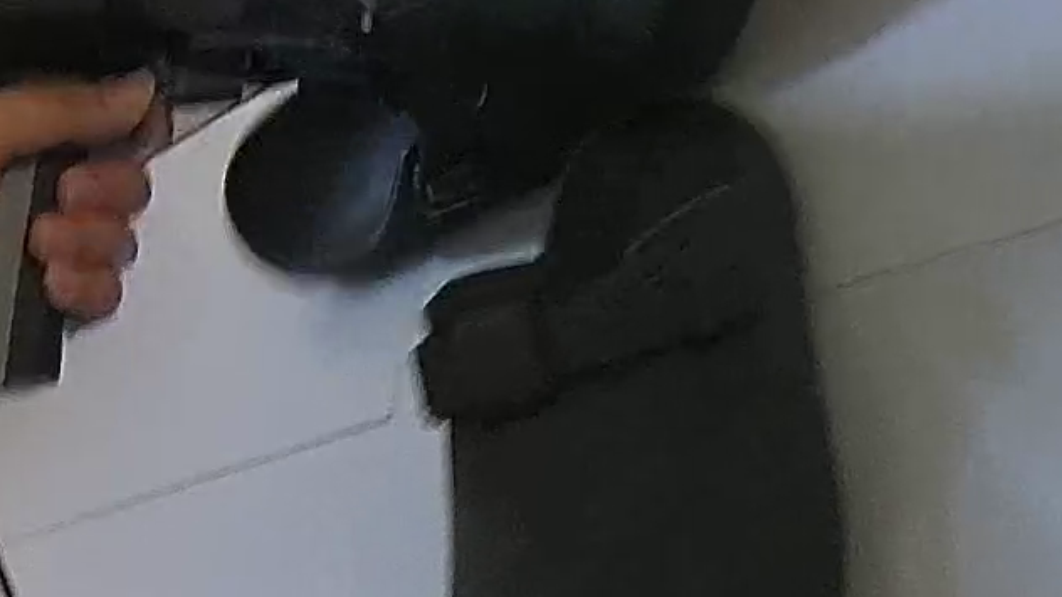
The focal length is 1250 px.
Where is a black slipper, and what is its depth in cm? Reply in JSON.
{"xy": [630, 385], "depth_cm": 35.8}
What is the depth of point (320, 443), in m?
0.52
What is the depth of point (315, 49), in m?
0.37
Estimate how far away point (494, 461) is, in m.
0.36
